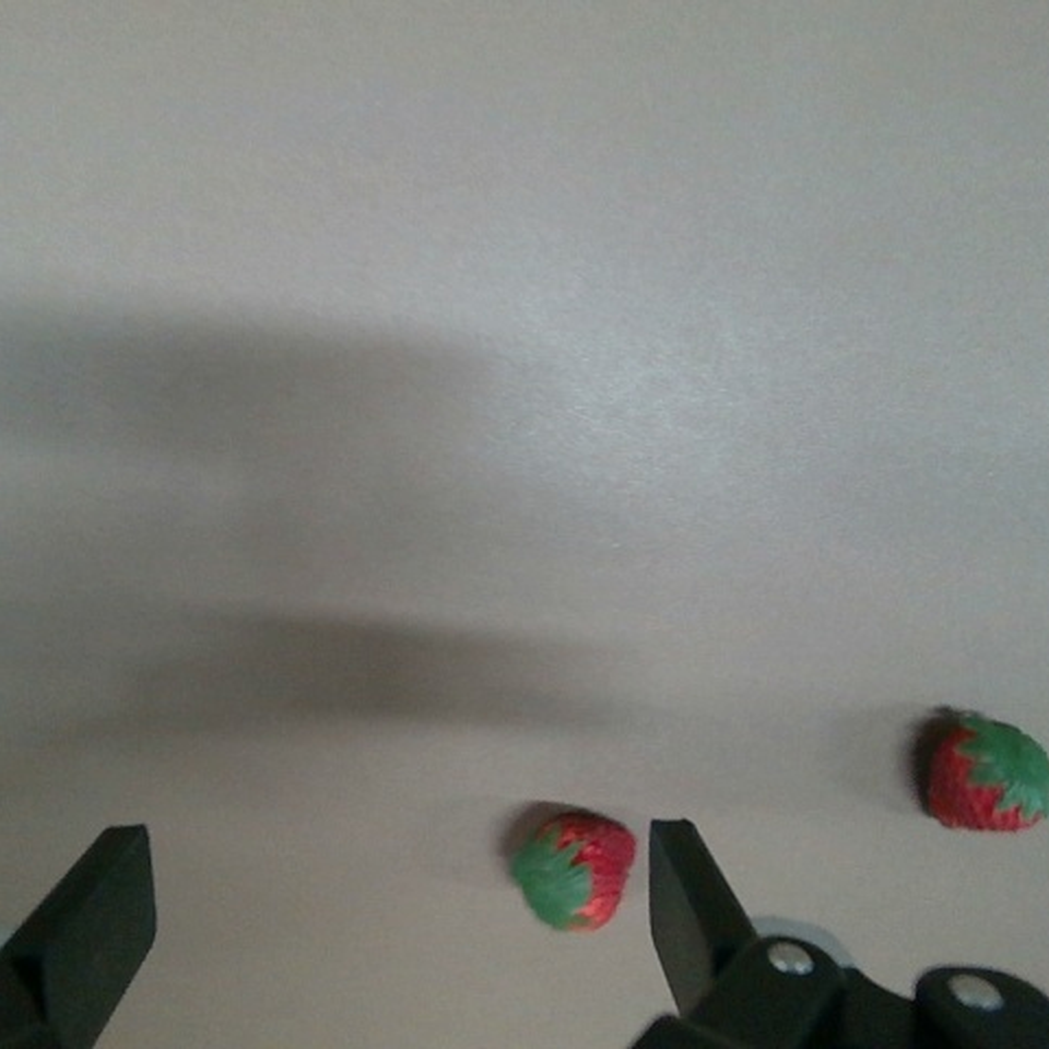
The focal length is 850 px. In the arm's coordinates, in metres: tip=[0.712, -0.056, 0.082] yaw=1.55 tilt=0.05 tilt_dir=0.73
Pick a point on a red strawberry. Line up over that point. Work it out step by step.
Red strawberry: at (993, 781)
Where the gripper would land: (409, 689)
Error right in the image ~ 0.163 m
Error up in the image ~ -0.024 m
Image right, in the arm's axes = (cos(yaw), sin(yaw)) = (cos(1.55), sin(1.55)) = (0.021, 1.000)
Image up, in the arm's axes = (-sin(yaw), cos(yaw)) = (-1.000, 0.021)
Move = error right * image right + error up * image up = 0.163 * (0.021, 1.000) + (-0.024) * (-1.000, 0.021) = (0.027, 0.162) m
Target = tip + move = (0.712, -0.056) + (0.027, 0.162) = (0.739, 0.106) m
Length of the move = sqrt(0.027**2 + 0.162**2) = 0.164 m
Lined up already (within 0.02 m)? 0.164 >= 0.02, so no
